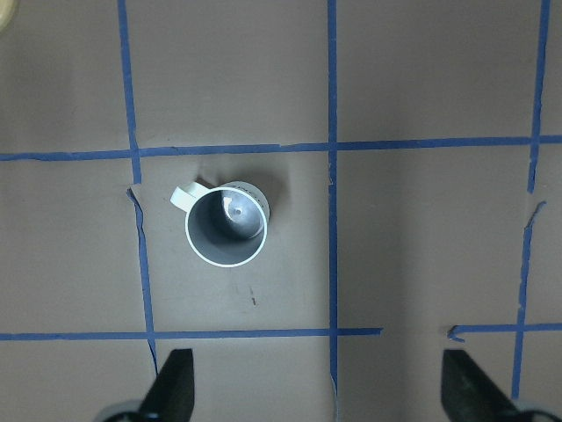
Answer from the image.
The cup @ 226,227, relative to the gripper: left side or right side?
Left.
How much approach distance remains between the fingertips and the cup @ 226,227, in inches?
13.9 in.
